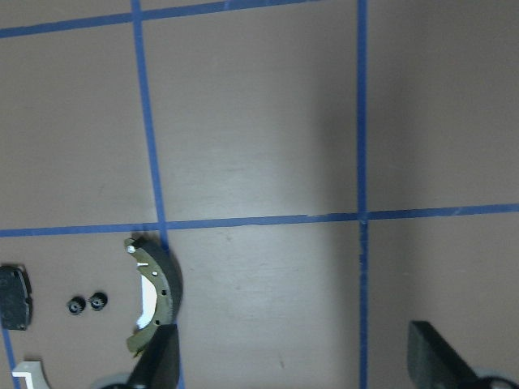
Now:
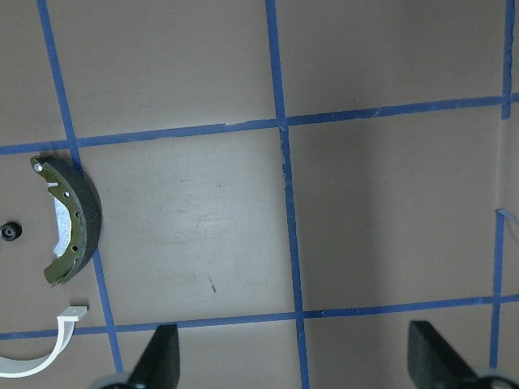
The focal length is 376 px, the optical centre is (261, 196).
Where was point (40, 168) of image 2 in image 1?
[132, 250]
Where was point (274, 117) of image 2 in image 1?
[355, 211]
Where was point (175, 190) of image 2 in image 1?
[254, 273]
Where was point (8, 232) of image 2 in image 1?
[96, 303]
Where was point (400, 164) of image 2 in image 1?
[474, 261]
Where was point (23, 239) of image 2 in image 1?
[107, 309]
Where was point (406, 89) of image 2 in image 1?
[485, 193]
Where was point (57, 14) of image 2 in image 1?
[158, 111]
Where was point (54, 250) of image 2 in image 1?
[137, 322]
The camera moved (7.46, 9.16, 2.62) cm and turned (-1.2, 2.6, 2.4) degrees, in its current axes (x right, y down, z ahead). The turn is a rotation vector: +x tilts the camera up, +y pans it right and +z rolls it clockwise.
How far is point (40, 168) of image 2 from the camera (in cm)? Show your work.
In image 1: (132, 250)
Lens distortion: small
Without the rotation = (132, 250) rotated by (1.2, -2.6, -2.4) degrees = (115, 249)
Disparity in y = 249 - 168 = 81 px
Pixels from centre = 249 - 196 = 53 px
Depth = (focal length * move down - pixels from centre * move ahead) / disparity = (376 * 9.16 - 53 * 2.62) / 81 = (3444.16 - 138.86) / 81 = 3305.3 / 81 = 40.8 cm
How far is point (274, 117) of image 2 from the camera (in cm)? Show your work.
In image 1: (355, 211)
Lens distortion: small
Without the rotation = (355, 211) rotated by (1.2, -2.6, -2.4) degrees = (337, 199)
Disparity in y = 199 - 117 = 82 px
Pixels from centre = 199 - 196 = 3 px
Depth = (focal length * move down - pixels from centre * move ahead) / disparity = (376 * 9.16 - 3 * 2.62) / 82 = (3444.16 - 7.86) / 82 = 3436.3 / 82 = 41.9 cm
